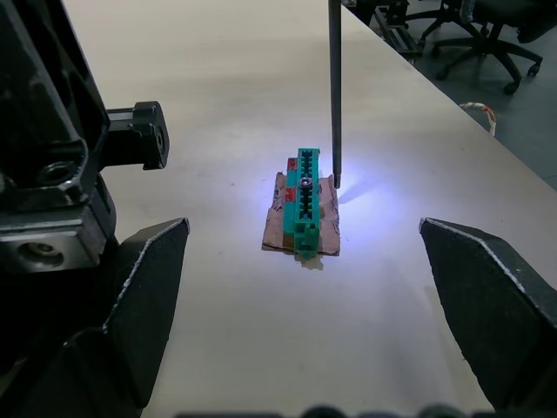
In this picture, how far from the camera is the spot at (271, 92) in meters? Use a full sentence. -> The spot at (271, 92) lies at roughly 0.216 metres from the camera.
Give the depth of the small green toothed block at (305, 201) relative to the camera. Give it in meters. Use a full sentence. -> The small green toothed block at (305, 201) lies at roughly 0.128 metres from the camera.
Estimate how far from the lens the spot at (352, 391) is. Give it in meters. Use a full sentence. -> From the viewpoint of this photo, the spot at (352, 391) is 0.092 metres away.
